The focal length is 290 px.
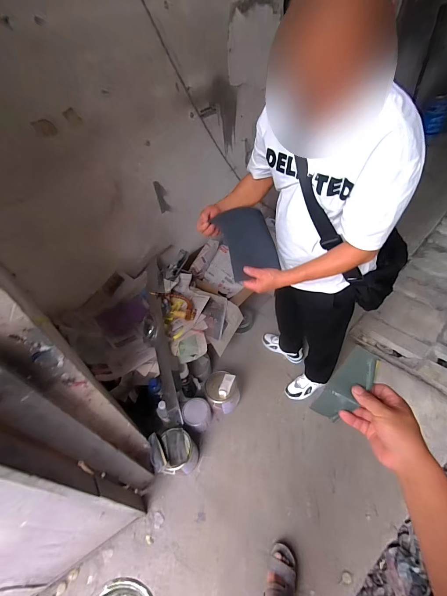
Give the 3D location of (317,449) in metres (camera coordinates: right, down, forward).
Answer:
(0.432, 0.696, 1.315)

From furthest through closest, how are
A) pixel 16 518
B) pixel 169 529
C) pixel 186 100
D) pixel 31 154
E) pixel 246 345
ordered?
pixel 246 345, pixel 186 100, pixel 169 529, pixel 31 154, pixel 16 518

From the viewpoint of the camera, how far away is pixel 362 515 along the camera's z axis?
1.140 m

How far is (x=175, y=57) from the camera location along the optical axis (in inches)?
47.83

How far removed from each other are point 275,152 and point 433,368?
4.775 feet

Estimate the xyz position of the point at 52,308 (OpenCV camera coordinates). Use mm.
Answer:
(-780, 47, 1299)

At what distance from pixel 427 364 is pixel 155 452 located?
1.466 meters

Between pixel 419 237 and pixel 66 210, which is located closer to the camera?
pixel 66 210

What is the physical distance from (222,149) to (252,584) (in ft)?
6.550

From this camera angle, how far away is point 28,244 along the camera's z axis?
1.152 m

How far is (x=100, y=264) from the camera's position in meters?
1.439

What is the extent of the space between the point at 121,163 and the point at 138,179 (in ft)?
0.354

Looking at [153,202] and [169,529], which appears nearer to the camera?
[169,529]

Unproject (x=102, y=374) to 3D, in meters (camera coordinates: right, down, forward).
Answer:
(-0.492, 0.311, 1.158)

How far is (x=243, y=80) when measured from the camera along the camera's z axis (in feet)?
4.958

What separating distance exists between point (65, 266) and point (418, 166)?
1.333 meters

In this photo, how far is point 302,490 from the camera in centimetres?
122.2

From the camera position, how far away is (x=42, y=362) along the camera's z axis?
678mm

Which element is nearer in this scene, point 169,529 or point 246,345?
point 169,529

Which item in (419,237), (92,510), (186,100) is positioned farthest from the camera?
(419,237)

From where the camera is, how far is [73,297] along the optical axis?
1371 millimetres

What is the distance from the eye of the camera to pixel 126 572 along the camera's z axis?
109.0 centimetres

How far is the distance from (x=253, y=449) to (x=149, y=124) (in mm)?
1568
